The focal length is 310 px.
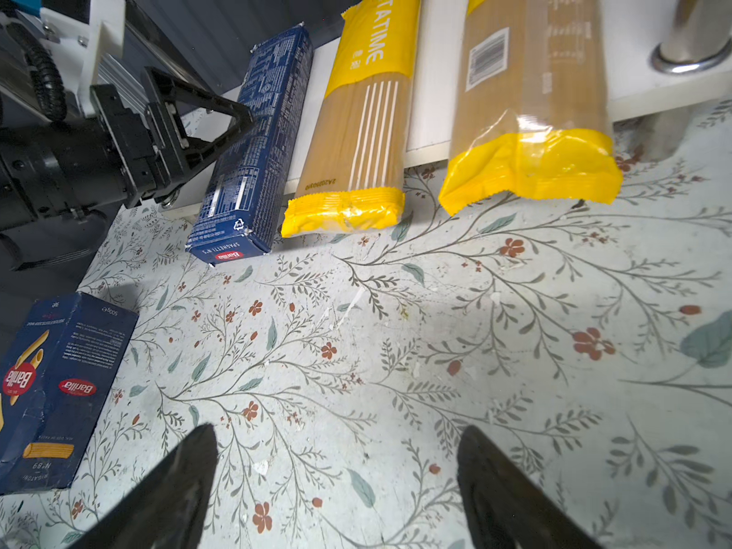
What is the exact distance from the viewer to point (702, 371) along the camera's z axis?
0.580 ft

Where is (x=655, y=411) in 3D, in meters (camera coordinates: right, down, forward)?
(0.150, 0.067, 0.176)

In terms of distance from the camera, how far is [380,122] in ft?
0.754

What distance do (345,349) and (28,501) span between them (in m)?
0.434

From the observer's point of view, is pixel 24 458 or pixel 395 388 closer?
pixel 395 388

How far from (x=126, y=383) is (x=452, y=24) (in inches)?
19.91

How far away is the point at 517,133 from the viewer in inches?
6.72

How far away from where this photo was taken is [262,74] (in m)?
0.322

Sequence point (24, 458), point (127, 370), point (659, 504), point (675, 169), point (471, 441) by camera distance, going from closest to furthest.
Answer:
point (471, 441) < point (659, 504) < point (675, 169) < point (24, 458) < point (127, 370)

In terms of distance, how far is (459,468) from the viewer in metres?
0.100

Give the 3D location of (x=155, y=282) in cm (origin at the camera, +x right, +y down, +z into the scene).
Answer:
(-31.1, 1.2, 42.7)

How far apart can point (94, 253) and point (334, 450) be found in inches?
25.72

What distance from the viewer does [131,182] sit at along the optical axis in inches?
7.80

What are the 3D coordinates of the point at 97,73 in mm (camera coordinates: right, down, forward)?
(-193, -134, 202)

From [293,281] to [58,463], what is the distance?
0.310 metres

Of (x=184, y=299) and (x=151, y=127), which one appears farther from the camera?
(x=184, y=299)

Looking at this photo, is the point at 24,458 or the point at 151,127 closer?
the point at 151,127

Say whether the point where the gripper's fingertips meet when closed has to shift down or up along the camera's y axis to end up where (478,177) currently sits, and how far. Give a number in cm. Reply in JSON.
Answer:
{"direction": "up", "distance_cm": 10.3}

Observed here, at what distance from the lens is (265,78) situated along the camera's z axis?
1.035 feet

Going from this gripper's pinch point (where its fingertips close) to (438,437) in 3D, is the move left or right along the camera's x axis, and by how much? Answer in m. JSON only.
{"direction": "right", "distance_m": 0.055}

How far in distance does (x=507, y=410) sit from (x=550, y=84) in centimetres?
17.5

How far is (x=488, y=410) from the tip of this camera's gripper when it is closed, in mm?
141

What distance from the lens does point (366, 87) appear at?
252 millimetres

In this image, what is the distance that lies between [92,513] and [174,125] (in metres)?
0.364

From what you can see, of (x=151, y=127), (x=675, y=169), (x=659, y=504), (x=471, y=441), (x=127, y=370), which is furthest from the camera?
(x=127, y=370)

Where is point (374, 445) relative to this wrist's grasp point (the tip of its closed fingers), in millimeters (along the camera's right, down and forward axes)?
(13, 63, 124)

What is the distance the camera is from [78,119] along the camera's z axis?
0.636 feet
